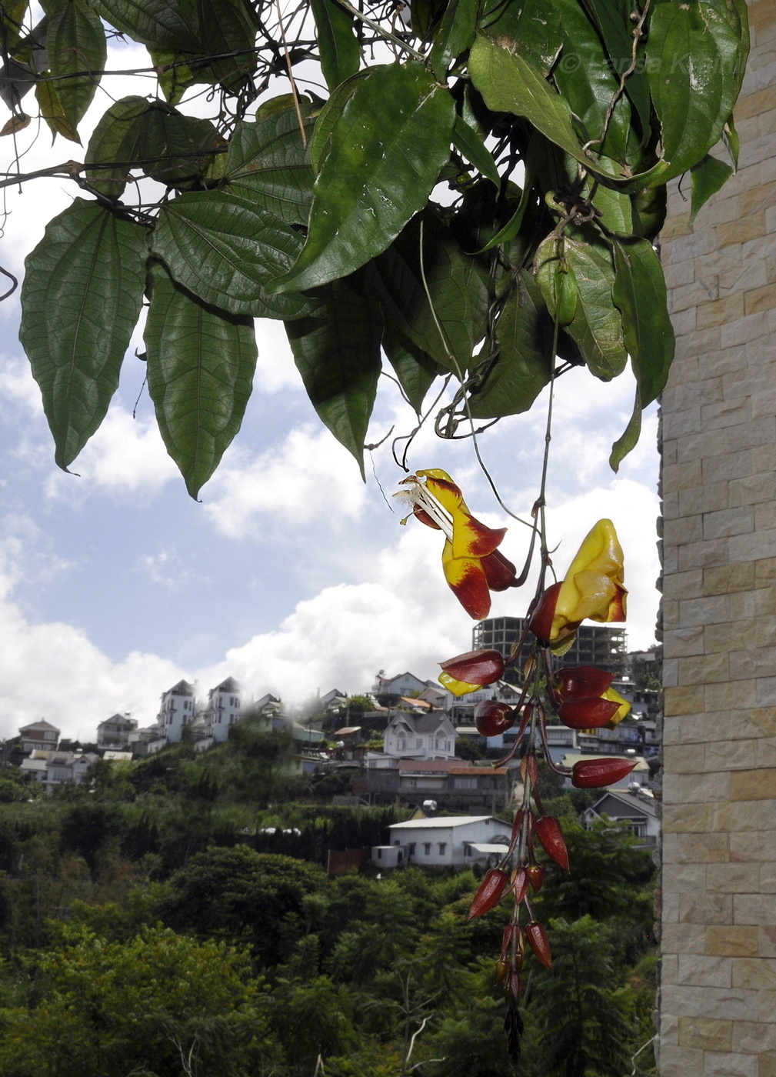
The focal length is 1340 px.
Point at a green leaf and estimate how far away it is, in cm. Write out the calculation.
Position in the image: (82, 317)
Endpoints: (62, 468), (94, 202)
Size in the image = √((94 - 62)² + (468 - 202)²) = 268 px
Actual size ≈ 14.7 cm
Distance = focal length × actual size / size in the image = 1340 × 14.7 / 268 = 73.5 cm
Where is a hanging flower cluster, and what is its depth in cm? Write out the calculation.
Position in the image: (536, 698)
Endpoints: (446, 474), (514, 1060)
Size in the image = √((514 - 446)² + (1060 - 474)²) = 590 px
Actual size ≈ 31.9 cm
Distance = focal length × actual size / size in the image = 1340 × 31.9 / 590 = 72.5 cm
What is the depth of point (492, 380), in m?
0.78
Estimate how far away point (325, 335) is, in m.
0.75
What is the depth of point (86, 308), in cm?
74.4
